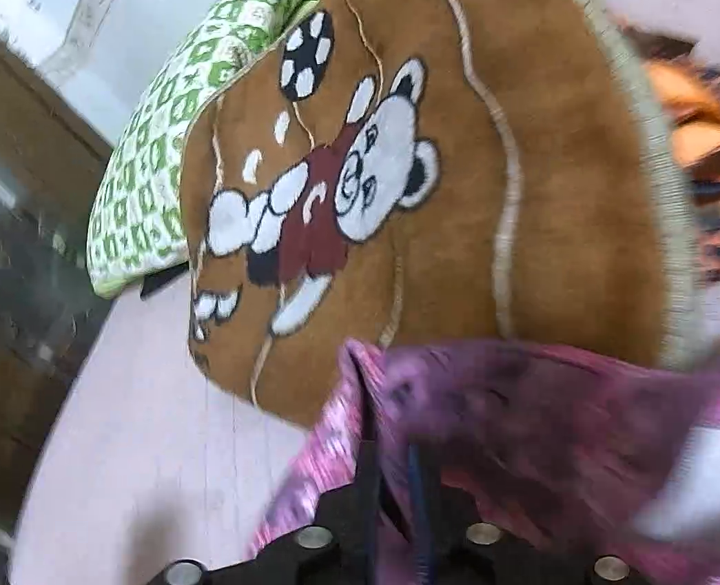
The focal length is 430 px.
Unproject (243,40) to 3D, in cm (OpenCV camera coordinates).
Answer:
(-11.9, -25.7, 36.4)

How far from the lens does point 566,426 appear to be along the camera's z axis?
3.99 inches

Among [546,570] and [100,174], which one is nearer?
[546,570]

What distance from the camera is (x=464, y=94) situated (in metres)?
0.174

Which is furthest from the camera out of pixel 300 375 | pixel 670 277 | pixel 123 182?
pixel 123 182

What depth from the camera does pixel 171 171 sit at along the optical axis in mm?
369

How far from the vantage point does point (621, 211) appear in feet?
0.417

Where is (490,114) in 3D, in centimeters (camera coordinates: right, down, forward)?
(5.3, -7.6, 16.3)

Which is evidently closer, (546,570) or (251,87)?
(546,570)

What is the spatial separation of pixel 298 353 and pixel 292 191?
0.128m

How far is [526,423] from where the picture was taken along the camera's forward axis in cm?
10.8

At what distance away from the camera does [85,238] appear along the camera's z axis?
946 mm

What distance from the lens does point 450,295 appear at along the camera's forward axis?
16.8 centimetres

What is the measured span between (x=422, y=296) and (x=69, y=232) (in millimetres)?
1085

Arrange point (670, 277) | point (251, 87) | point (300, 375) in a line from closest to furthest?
point (670, 277), point (300, 375), point (251, 87)

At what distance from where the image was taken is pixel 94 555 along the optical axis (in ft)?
0.947

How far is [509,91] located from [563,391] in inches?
4.89

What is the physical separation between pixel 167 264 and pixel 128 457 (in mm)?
218

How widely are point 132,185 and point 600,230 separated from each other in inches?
19.02

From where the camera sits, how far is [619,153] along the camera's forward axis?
12.8 cm

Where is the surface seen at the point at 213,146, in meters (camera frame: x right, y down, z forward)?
(-0.125, -0.127, 0.334)

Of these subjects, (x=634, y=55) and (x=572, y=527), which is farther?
(x=634, y=55)

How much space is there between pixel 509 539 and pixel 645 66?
0.569 ft
